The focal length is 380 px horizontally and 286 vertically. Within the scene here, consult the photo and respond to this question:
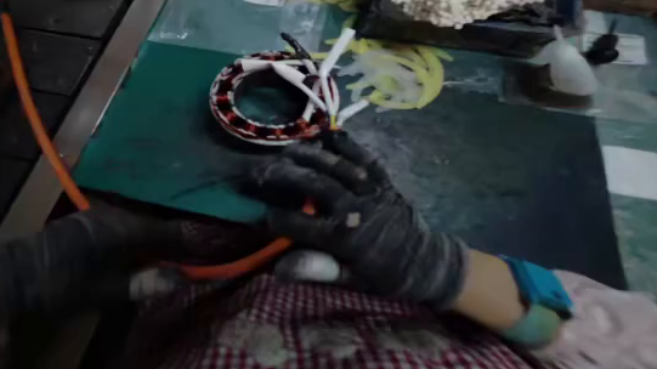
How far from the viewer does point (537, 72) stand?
430 mm

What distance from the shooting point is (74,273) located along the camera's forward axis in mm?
262

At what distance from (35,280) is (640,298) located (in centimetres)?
40.7

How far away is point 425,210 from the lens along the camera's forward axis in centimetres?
42.2

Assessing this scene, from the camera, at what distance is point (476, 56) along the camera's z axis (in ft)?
1.46

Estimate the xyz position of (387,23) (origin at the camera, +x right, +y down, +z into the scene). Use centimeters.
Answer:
(7.3, -23.5, 40.9)

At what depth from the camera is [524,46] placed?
0.43m

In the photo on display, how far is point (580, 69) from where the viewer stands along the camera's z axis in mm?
405

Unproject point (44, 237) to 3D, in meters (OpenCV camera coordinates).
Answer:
(-0.198, 0.055, 0.260)

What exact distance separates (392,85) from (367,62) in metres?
0.04

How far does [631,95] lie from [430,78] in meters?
0.20

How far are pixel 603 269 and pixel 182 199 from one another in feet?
1.25

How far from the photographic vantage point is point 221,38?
1.265 ft

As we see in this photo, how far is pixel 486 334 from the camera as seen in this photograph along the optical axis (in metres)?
0.35

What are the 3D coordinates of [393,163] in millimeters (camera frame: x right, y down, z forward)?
(63, -31, 419)

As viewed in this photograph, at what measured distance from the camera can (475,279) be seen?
32.2 cm
